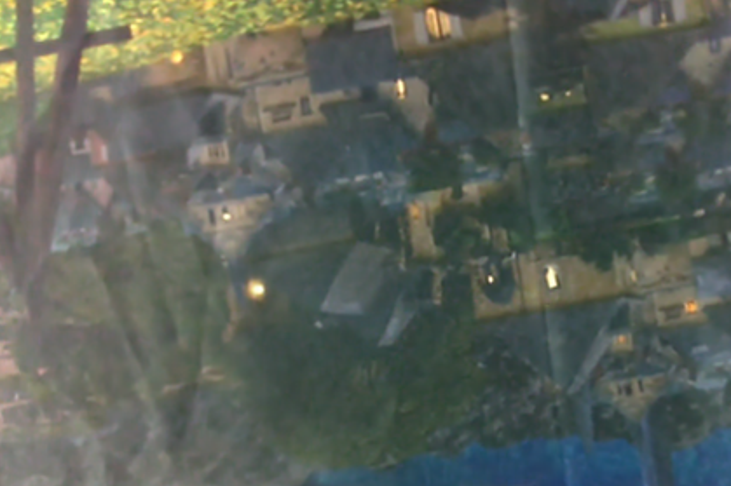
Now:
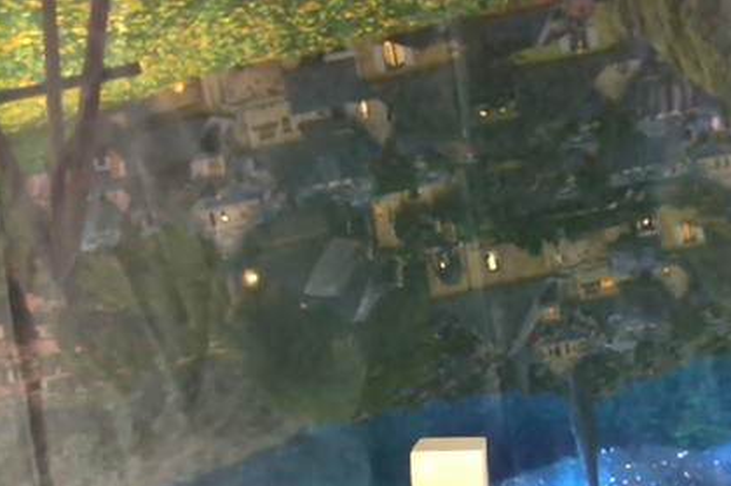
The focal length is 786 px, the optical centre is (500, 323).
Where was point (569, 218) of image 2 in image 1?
[646, 226]
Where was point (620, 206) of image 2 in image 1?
[708, 213]
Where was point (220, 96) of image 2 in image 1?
[227, 69]
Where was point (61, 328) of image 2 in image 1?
[22, 345]
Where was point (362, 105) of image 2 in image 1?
[397, 84]
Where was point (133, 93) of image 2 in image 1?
[121, 62]
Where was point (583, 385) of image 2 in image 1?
[660, 432]
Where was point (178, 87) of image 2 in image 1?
[176, 57]
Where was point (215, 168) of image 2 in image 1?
[217, 155]
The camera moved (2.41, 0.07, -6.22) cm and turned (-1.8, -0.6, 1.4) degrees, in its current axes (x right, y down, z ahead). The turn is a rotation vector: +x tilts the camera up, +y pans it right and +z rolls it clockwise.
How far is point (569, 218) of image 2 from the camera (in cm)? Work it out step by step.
Match in image 1: (646, 226)
Lens distortion: small
Without the rotation = (646, 226) rotated by (1.8, 0.6, -1.4) degrees = (652, 197)
Parallax in x = 652 - 569 = 83 px
Pixels from centre = 652 - 500 = 152 px
Depth = (focal length * move right - pixels from centre * move ahead) / parallax = (786 * 2.41 - 152 * (-6.22)) / 83 = (1894.26 - (-945.44)) / 83 = 2839.7 / 83 = 34.2 cm
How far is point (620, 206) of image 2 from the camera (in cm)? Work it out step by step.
Match in image 1: (708, 213)
Lens distortion: small
Without the rotation = (708, 213) rotated by (1.8, 0.6, -1.4) degrees = (715, 182)
Parallax in x = 715 - 620 = 95 px
Pixels from centre = 715 - 500 = 215 px
Depth = (focal length * move right - pixels from centre * move ahead) / parallax = (786 * 2.41 - 215 * (-6.22)) / 95 = (1894.26 - (-1337.3)) / 95 = 3231.56 / 95 = 34.0 cm
